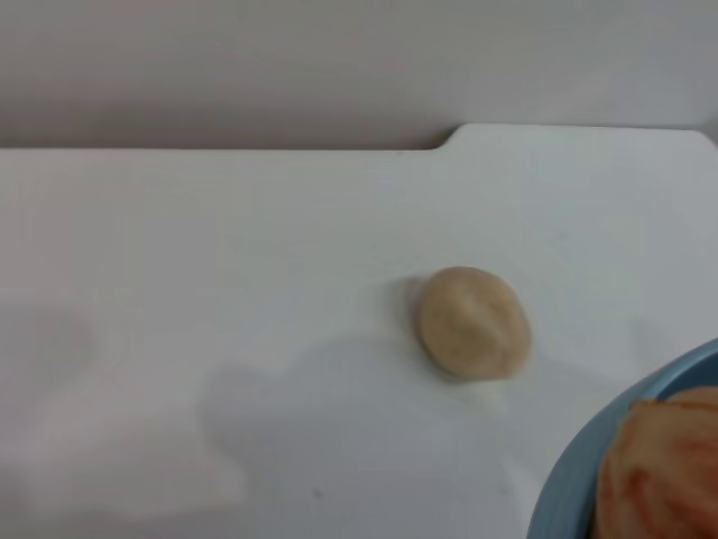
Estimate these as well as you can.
### In this picture, how far from the camera is the bun at [471, 321]?
Approximately 35.5 cm

### Estimate the camera's range to the spot at pixel [101, 468].
Approximately 25.8 cm

### Depth reading at the spot at pixel [101, 373]?
Approximately 27.6 cm

### Compare the depth of the spot at pixel [640, 243] and the spot at pixel [366, 175]. Which is farther?
The spot at pixel [640, 243]

### At what distance from the camera does the spot at pixel [442, 331] appear?
Approximately 35.9 cm

### What's the spatial distance between the spot at pixel [101, 373] and the bun at [471, 321]?
Approximately 18.1 cm

### Depth reading at the spot at pixel [555, 148]?
Approximately 55.9 cm

### does the spot at pixel [608, 193] sit further than 95 cm away from the lens
Yes or no?
No

